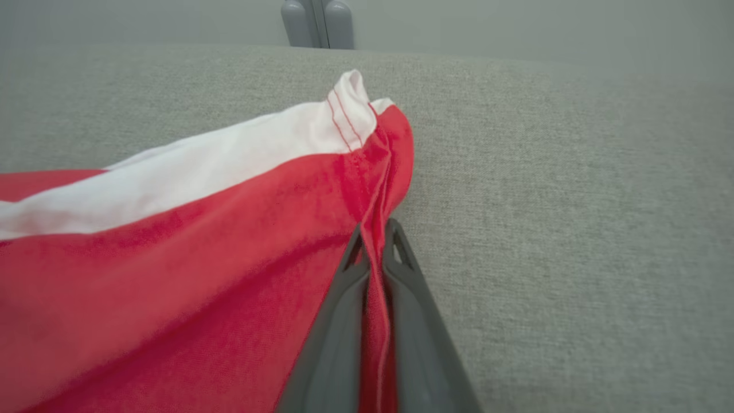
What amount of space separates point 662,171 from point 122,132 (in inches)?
12.76

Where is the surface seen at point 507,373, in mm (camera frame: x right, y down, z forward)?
(56, 67, 111)

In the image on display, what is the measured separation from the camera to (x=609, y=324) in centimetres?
11.9

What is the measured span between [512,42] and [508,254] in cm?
43.0

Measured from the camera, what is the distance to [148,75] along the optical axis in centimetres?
20.0

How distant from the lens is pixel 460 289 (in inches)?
4.94

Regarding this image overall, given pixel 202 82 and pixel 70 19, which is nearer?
pixel 202 82

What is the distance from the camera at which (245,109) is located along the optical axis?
180mm

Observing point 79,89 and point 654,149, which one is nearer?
point 654,149

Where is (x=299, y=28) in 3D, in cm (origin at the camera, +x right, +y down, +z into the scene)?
(-10.6, -28.2, 44.2)

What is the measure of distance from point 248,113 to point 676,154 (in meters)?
0.264

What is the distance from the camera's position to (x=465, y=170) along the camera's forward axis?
15.5cm

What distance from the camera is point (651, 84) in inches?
7.62

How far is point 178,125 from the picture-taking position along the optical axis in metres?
0.173

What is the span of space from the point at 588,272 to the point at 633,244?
3.2cm

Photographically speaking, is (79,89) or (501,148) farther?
(79,89)

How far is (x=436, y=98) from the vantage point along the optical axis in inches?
7.24

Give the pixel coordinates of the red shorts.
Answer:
(171,257)
